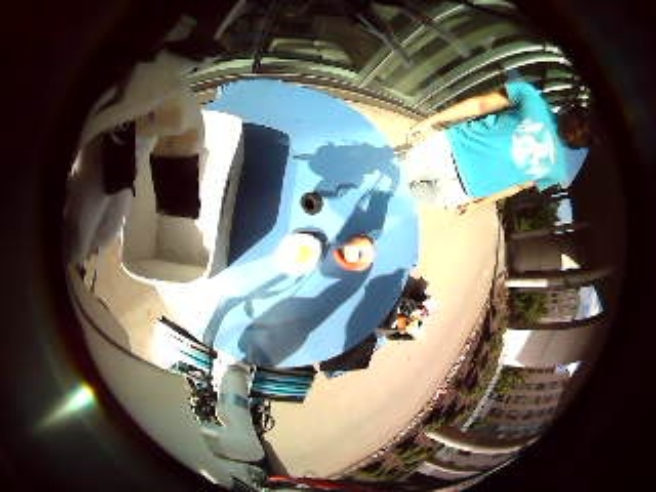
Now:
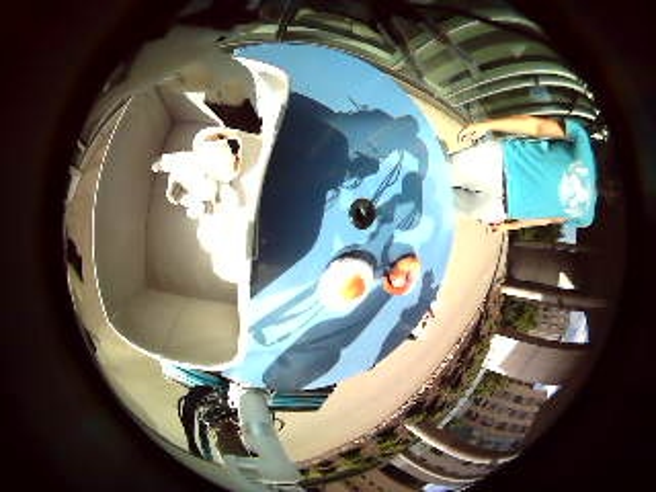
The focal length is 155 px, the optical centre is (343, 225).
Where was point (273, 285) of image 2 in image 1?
[245, 257]
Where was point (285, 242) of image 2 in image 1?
[253, 224]
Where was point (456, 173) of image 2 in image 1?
[410, 169]
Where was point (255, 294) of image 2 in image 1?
[231, 263]
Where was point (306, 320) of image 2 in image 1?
[272, 289]
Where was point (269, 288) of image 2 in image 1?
[242, 258]
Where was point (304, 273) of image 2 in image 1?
[267, 248]
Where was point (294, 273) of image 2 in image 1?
[260, 247]
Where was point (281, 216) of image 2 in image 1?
[250, 206]
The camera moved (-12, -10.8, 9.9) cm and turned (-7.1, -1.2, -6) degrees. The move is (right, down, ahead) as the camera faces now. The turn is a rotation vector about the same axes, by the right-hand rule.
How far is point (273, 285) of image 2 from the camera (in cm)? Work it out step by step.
Match in image 1: (245, 257)
Lens distortion: too large to triangulate
Estimated depth ≈ 27.5 cm
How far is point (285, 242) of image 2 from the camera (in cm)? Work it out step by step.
Match in image 1: (253, 224)
Lens distortion: too large to triangulate
Estimated depth ≈ 28.4 cm
